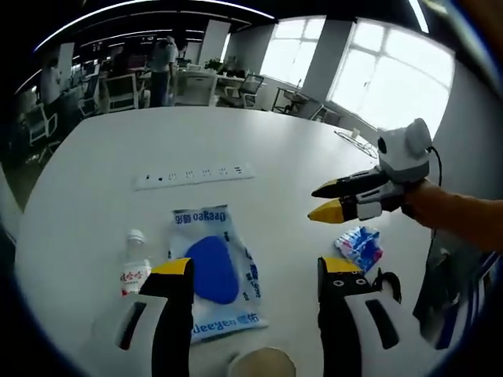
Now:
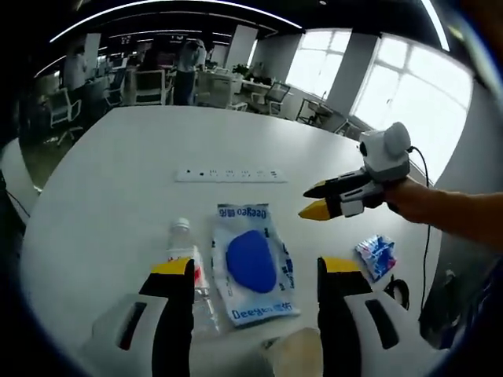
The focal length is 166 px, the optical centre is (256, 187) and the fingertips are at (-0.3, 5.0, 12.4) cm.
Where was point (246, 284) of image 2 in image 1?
[205, 295]
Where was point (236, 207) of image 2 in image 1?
[192, 212]
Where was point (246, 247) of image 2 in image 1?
[204, 254]
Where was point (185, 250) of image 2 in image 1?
[137, 264]
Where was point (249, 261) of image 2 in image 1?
[208, 269]
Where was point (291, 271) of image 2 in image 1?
[256, 278]
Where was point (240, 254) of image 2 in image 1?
[198, 263]
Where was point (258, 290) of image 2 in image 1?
[219, 301]
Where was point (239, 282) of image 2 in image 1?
[197, 293]
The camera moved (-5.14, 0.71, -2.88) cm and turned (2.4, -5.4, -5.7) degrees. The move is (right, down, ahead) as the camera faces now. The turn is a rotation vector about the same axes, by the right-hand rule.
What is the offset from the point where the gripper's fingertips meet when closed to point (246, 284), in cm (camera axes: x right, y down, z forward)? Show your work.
Match in image 1: (205, 295)
Lens distortion: too large to triangulate
Depth ≈ 20.9 cm
Right of the camera ≈ -1.4 cm
Down from the camera ≈ 14.0 cm
Offset = (right, down, depth) - fingertips = (-1.4, 14.0, 20.9) - (-0.3, 5.0, 12.4) = (-1.1, 9.0, 8.5) cm
Is that point where the fingertips would close? no
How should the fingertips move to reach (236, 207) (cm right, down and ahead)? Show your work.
Match in image 1: (192, 212)
Lens distortion: too large to triangulate
Depth ≈ 30.1 cm
Right of the camera = (x - centre x) * depth / focal length = (236 - 256) * 30.1 / 166 = -3.6 cm
Down from the camera = (y - centre y) * depth / focal length = (207 - 187) * 30.1 / 166 = 3.6 cm
Offset = (right, down, depth) - fingertips = (-3.6, 3.6, 30.1) - (-0.3, 5.0, 12.4) = (-3.3, -1.4, 17.7) cm
Is that point where the fingertips would close? no
